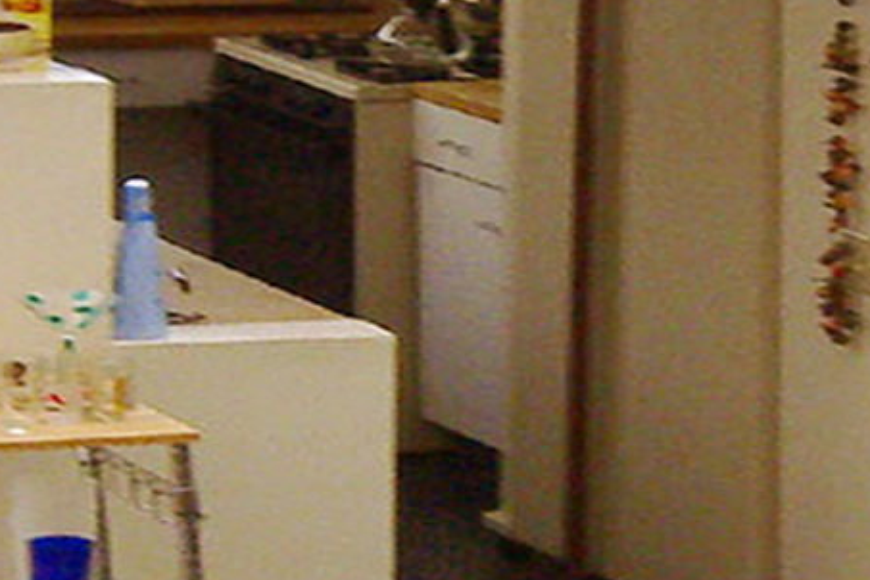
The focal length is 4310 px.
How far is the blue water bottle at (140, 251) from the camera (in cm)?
736.7
